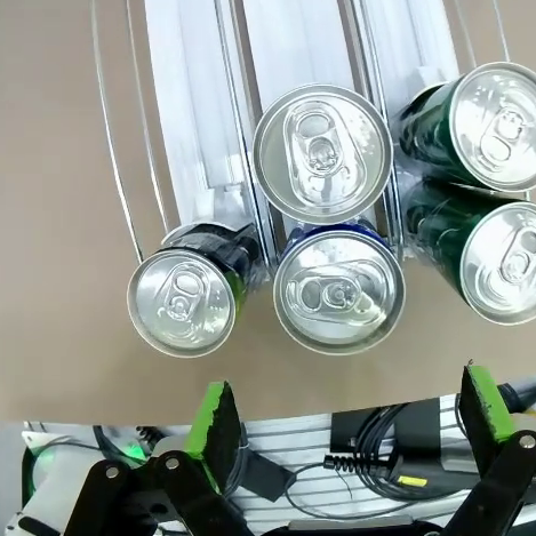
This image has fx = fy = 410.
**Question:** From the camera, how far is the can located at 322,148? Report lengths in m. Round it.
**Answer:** 0.15 m

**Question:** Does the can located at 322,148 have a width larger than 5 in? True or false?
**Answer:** false

